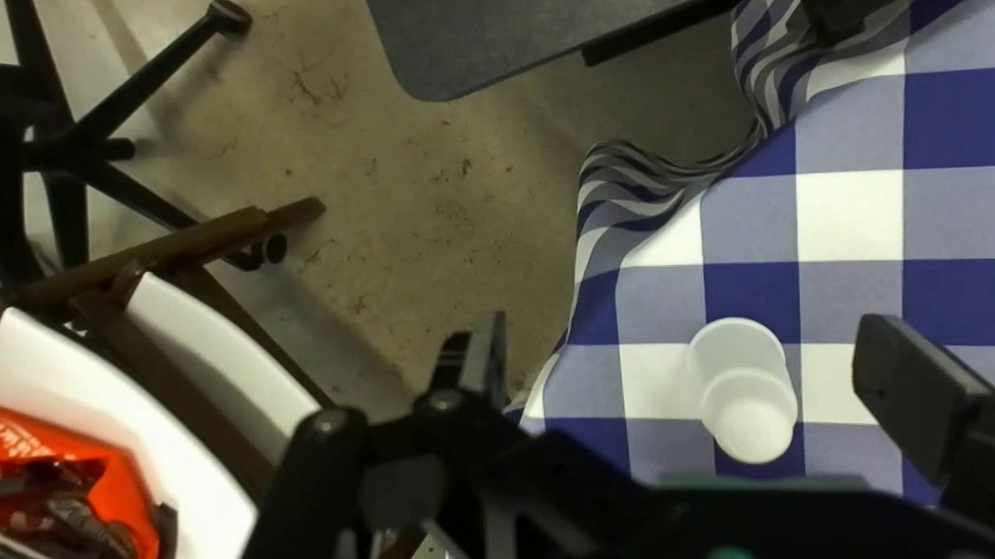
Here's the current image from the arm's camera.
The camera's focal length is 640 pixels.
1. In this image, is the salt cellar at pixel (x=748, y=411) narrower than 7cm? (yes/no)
yes
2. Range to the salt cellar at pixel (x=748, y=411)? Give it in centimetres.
roughly 25.7cm
